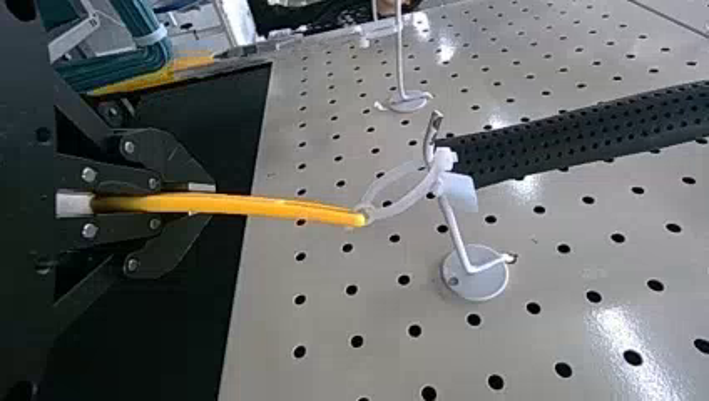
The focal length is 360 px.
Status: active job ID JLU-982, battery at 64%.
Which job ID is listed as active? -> JLU-982
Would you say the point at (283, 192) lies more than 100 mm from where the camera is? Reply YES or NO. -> YES
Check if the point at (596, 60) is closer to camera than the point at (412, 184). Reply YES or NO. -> NO
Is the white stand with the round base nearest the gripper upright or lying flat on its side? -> Upright
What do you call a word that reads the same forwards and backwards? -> A word that reads the same in both directions is called a palindrome.
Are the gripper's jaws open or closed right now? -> Closed around something
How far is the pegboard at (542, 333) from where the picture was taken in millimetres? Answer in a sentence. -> In this image, the depth of the pegboard at (542, 333) is roughly 165 mm.
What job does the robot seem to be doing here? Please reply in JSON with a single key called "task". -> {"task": "handling a yellow-orange cable or tube at a white ring-shaped holder"}
